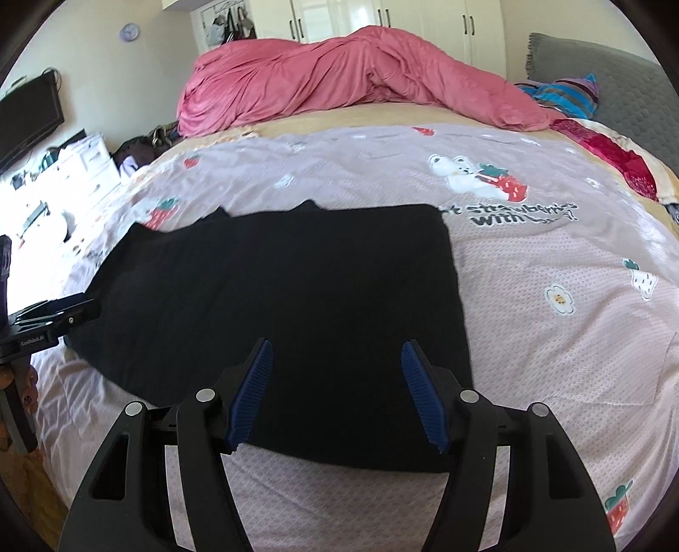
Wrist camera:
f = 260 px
Comparing the point at (414,195) with the point at (531,373), the object at greater depth is the point at (414,195).
Comparing the point at (489,174) and the point at (431,415), the more distant object is the point at (489,174).
The photo places the point at (506,98) at a depth of 0.59 m.
